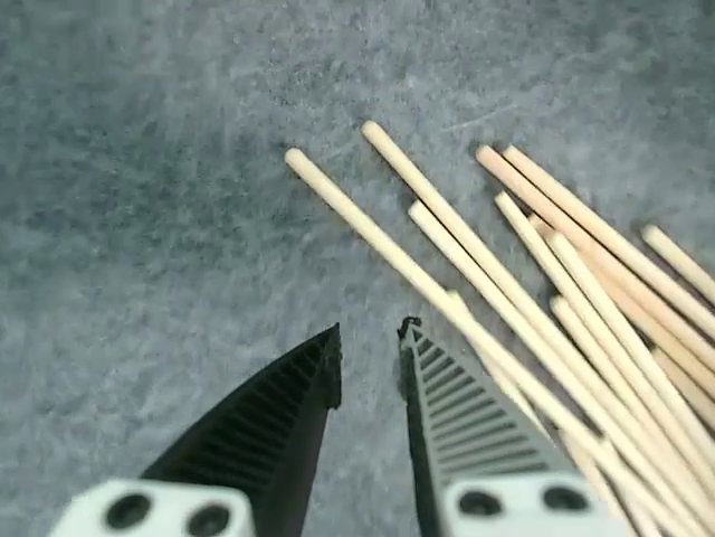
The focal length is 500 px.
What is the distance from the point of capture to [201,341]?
0.169m

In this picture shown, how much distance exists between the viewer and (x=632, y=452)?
0.169 metres

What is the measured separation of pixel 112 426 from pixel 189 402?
0.027m

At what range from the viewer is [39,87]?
6.46 inches

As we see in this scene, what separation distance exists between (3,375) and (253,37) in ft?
0.456

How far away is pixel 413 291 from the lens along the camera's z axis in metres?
0.169

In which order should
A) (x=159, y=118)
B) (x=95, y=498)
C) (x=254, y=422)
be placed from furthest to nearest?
(x=159, y=118) → (x=254, y=422) → (x=95, y=498)

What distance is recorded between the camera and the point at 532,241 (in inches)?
6.43

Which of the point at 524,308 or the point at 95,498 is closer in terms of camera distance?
the point at 95,498

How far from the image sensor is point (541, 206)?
0.536 feet

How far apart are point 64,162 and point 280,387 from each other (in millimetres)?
114

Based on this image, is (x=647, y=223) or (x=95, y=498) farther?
(x=647, y=223)

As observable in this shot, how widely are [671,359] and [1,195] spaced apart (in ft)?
0.753

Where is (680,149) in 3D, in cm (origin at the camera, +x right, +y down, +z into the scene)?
(10.7, -3.9, 16.8)

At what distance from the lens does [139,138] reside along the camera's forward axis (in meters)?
0.165

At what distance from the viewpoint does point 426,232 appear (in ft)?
0.541

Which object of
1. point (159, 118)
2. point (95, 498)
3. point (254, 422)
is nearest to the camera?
point (95, 498)

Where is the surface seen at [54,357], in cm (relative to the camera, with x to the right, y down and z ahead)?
(-10.1, 3.0, 16.9)

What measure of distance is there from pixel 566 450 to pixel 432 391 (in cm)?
9.7

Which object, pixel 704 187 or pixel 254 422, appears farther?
pixel 704 187

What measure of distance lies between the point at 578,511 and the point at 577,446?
11.1 centimetres

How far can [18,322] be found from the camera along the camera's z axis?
168mm

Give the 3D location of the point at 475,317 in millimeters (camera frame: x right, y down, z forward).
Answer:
(40, 17, 169)
